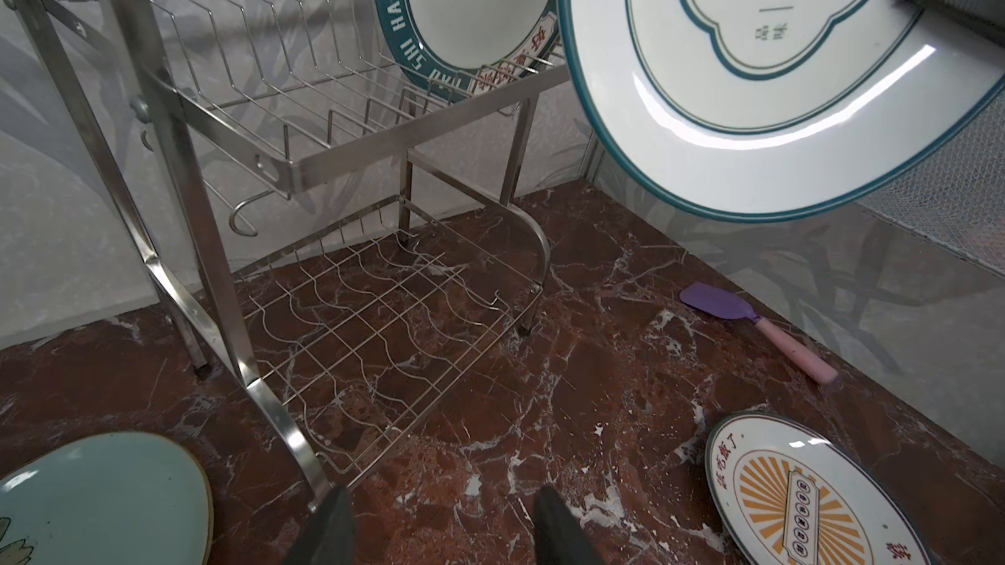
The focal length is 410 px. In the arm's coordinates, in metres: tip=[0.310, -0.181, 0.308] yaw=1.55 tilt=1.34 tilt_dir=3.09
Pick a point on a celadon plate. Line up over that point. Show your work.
Celadon plate: at (56, 533)
Going straight down, the gripper lands: below the picture
Offset right in the picture ≈ -0.277 m
Offset up in the picture ≈ 0.092 m
Picture right, in the arm's axes = (cos(yaw), sin(yaw)) = (cos(1.55), sin(1.55)) = (0.021, 1.000)
Picture up, in the arm's axes = (-sin(yaw), cos(yaw)) = (-1.000, 0.021)
Move = offset right × picture right + offset up × picture up = -0.277 × (0.021, 1.000) + 0.092 × (-1.000, 0.021) = (-0.098, -0.275) m
Target = tip + move = (0.310, -0.181) + (-0.098, -0.275) = (0.212, -0.456) m
Length of the move = √((-0.098)² + (-0.275)²) = 0.292 m
Lined up before moving (within 0.02 m)? 0.292 ≥ 0.02, so no
